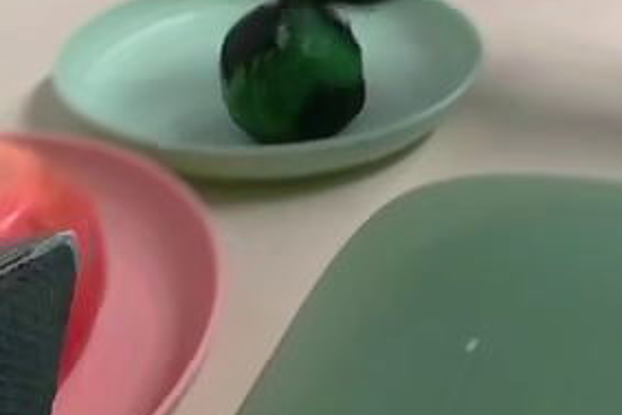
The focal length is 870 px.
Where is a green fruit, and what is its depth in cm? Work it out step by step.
Position in the image: (291, 58)
Endpoints: (223, 78), (361, 65)
Apparent size = sqrt((361 - 223)^2 + (78 - 65)^2) = 139 px
Real size: about 5.4 cm
Distance from the camera = focal length * real size / apparent size = 870 * 5.4 / 139 = 33.8 cm
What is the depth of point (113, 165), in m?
0.32
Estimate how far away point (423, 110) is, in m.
0.37
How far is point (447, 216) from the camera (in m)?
0.31
